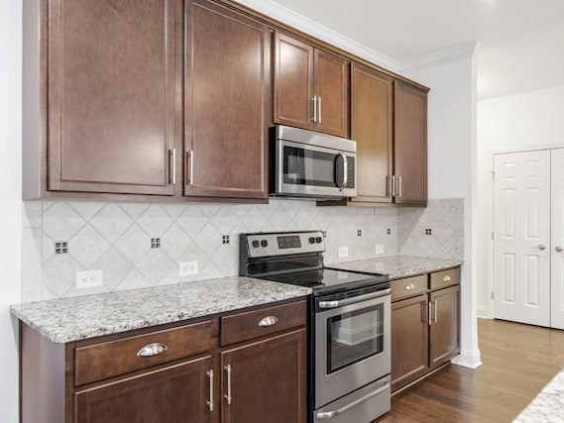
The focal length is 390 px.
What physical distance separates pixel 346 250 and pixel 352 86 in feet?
4.44

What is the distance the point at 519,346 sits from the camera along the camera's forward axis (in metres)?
3.96

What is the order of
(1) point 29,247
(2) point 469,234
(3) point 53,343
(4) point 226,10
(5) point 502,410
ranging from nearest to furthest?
(3) point 53,343, (1) point 29,247, (4) point 226,10, (5) point 502,410, (2) point 469,234

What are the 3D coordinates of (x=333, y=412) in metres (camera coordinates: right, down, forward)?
(0.29, 1.12, 2.20)

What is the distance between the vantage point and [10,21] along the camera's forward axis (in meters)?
1.73

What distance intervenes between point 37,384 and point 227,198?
46.5 inches

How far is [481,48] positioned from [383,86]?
1061 millimetres

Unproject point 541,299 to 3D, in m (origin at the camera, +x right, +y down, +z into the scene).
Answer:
(3.01, 1.02, 4.61)

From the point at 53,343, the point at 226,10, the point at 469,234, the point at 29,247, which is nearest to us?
the point at 53,343

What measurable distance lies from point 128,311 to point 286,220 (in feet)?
4.92

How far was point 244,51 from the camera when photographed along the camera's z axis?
223 centimetres

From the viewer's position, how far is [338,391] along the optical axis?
2.24m

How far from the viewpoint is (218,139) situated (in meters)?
2.10

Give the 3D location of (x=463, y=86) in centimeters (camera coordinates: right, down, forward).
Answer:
(163, -112, 355)

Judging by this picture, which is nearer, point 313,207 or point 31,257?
point 31,257

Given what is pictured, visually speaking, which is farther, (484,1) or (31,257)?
(484,1)

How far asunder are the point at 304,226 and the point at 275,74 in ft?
3.83

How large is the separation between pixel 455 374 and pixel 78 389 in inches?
117

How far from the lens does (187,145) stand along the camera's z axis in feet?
6.50

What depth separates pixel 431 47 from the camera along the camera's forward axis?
138 inches

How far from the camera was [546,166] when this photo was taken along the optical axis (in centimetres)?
457

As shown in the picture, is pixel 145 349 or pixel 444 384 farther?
pixel 444 384

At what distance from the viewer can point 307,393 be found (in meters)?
2.14
